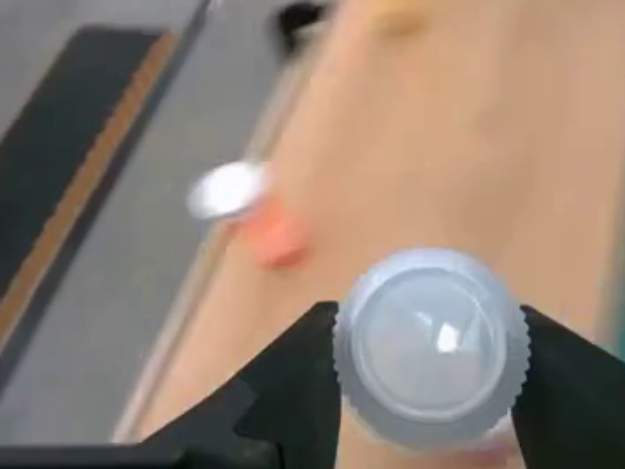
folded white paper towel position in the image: not in frame
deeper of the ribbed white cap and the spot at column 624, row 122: the spot at column 624, row 122
